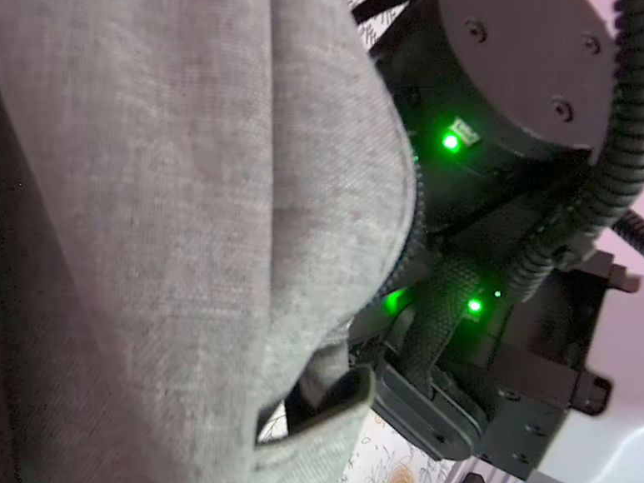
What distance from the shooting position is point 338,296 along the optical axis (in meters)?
0.095

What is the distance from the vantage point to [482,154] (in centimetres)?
16.4

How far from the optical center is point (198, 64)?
78 millimetres

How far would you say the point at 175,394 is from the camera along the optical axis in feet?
0.247

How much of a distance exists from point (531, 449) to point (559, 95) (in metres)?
0.098

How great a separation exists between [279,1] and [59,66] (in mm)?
35

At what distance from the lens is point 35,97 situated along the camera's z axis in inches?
2.77

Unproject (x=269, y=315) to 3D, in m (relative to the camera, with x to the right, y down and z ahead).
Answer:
(-0.009, 0.010, 0.084)

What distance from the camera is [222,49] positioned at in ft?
0.260

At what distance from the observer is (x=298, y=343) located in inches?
3.62

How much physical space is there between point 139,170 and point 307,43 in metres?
0.033

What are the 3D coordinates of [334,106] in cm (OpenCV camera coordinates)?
(0.1, -2.0, 9.0)

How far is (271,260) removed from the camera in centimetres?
8.6

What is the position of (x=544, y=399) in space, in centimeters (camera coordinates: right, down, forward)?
(6.0, 4.2, 17.6)

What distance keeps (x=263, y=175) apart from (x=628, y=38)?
8.3 centimetres

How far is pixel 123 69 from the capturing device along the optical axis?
7.4 cm

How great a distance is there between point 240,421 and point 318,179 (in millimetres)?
36
